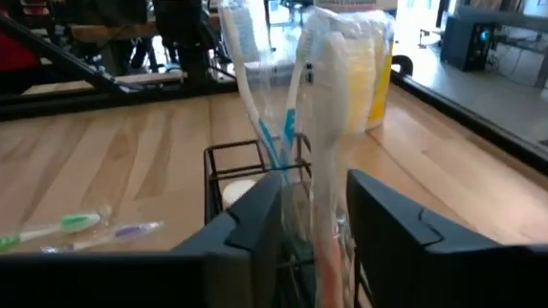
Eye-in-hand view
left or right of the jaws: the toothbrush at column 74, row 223 left
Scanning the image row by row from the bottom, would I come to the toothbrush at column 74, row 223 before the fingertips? yes
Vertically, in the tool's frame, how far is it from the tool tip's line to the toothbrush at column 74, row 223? 0.125 meters down
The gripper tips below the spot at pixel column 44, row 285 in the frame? no
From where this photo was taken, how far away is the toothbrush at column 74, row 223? about 0.290 meters
